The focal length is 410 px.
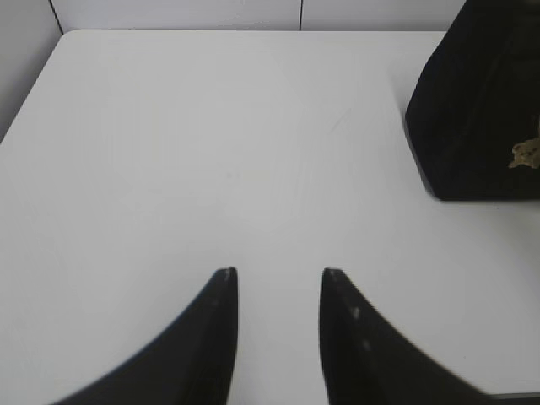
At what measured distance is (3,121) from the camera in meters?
0.524

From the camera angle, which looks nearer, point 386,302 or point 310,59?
point 386,302

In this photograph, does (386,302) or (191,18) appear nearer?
(386,302)

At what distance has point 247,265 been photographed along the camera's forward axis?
377 millimetres

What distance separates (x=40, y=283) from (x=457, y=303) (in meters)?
0.358

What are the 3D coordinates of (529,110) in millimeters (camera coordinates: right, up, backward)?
(213, 65, -344)

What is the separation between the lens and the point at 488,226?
1.342 ft

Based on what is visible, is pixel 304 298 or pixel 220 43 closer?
pixel 304 298

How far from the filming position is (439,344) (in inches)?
12.96

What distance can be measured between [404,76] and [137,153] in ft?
1.235

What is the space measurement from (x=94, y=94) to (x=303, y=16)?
334 mm

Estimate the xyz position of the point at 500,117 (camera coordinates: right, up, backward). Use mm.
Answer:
(195, 60, -355)

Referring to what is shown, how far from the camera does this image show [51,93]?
0.549 meters

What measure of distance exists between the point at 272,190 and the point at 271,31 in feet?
1.110

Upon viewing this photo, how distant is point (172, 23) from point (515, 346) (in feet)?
1.980

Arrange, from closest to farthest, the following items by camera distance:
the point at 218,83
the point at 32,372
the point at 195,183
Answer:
1. the point at 32,372
2. the point at 195,183
3. the point at 218,83

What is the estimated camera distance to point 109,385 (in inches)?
2.71

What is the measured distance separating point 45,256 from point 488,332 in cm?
38.7

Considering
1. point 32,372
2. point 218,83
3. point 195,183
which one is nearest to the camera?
point 32,372

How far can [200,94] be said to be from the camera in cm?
55.3

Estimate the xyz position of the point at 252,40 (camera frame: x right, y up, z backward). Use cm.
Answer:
(-2.7, 23.1, -64.8)

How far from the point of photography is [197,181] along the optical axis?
0.446 m

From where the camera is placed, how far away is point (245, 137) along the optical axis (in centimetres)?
49.5
